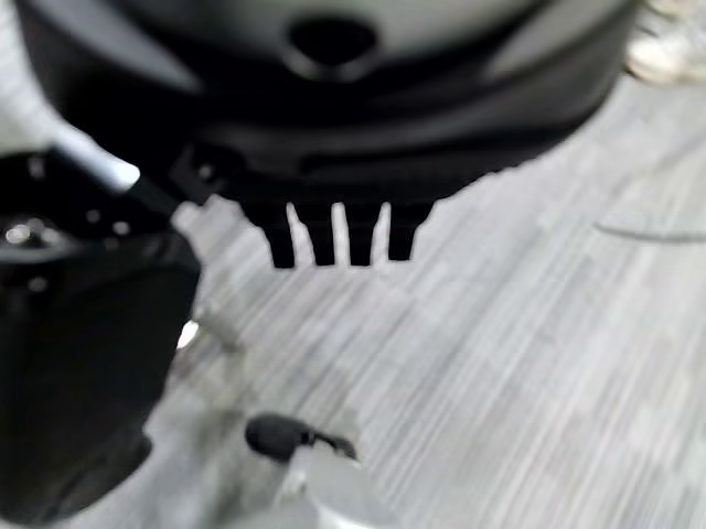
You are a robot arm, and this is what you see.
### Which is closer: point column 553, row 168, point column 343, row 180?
point column 343, row 180

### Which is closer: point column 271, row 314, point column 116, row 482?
point column 116, row 482

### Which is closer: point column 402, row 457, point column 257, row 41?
point column 257, row 41

